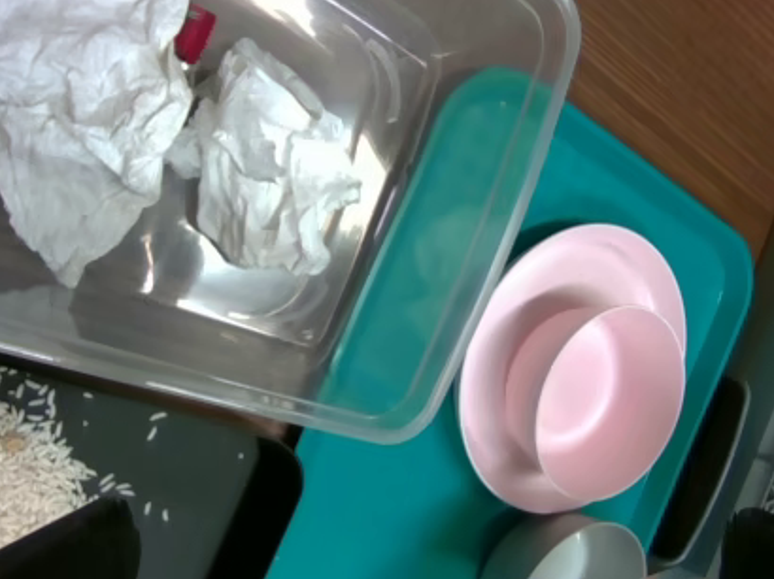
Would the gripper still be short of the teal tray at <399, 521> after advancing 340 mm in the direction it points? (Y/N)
N
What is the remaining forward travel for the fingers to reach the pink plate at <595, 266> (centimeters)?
29.5
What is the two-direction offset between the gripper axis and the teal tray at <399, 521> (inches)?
left by 0.8 / down by 7.7
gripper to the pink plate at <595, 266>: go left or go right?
right
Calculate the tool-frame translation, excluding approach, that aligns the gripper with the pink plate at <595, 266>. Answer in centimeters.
right by 10.4 / down by 7.3
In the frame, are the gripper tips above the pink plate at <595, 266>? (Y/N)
N
